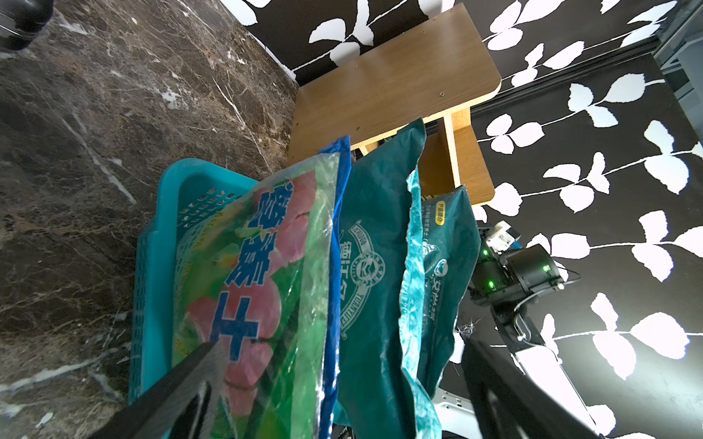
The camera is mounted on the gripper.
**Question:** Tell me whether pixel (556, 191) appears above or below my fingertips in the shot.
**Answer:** above

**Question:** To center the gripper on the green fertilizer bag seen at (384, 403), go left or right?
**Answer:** right

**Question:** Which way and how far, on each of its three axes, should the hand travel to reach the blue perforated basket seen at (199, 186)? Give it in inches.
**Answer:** 5.0 inches to the left, 0.4 inches up, 5.5 inches forward

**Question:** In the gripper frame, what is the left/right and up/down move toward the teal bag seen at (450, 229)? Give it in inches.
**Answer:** 4.2 inches to the right, 1.5 inches down

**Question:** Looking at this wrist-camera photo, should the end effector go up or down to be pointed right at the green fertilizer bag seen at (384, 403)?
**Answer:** down

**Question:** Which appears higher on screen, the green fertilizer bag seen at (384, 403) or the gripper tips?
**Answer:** the gripper tips

